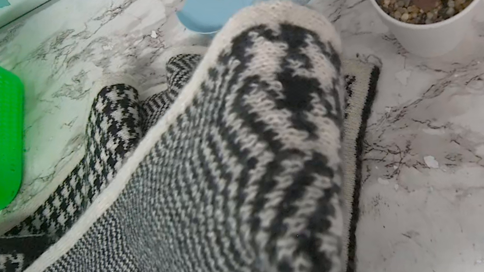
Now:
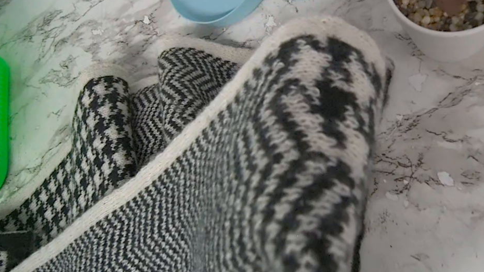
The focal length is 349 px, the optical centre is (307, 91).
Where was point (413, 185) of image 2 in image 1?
[402, 170]
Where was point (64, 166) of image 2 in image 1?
[77, 172]
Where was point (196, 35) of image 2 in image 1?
[200, 44]
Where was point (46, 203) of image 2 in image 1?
[59, 208]
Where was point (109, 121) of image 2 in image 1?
[121, 124]
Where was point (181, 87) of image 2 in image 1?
hidden
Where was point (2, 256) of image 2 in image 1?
[18, 258]
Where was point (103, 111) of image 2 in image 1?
[116, 115]
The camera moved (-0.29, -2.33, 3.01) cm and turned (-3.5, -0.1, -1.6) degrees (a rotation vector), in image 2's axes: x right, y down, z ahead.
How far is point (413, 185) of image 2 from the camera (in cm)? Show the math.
In image 1: (402, 170)
Lens distortion: small, but non-square pixels can throw off triangulation
Depth by eye ≈ 29.0 cm
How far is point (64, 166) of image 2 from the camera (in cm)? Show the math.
In image 1: (77, 172)
Lens distortion: small, but non-square pixels can throw off triangulation
Depth by eye ≈ 41.2 cm
